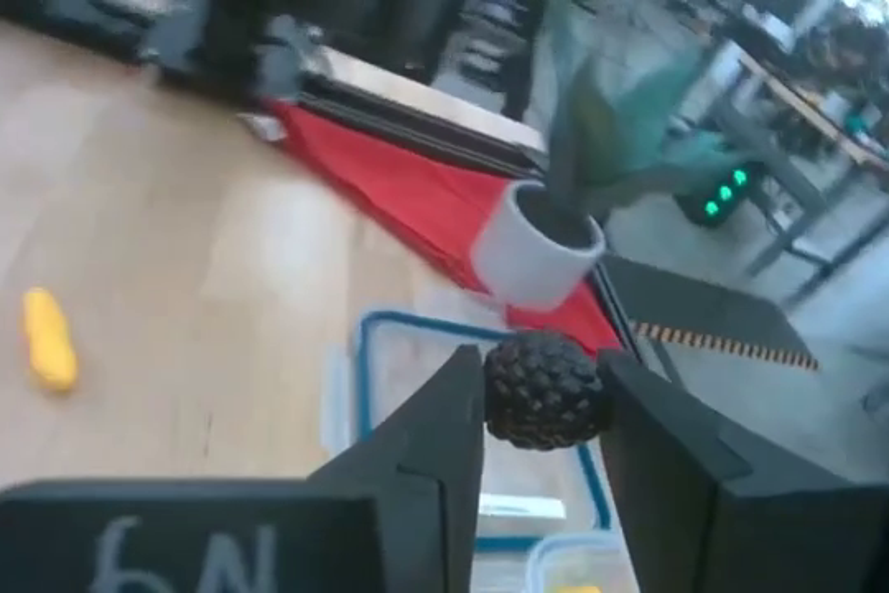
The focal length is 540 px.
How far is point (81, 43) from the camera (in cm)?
44.4
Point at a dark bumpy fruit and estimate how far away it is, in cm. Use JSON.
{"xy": [547, 401], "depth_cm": 9.9}
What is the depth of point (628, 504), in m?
0.087
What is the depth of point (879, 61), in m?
3.211
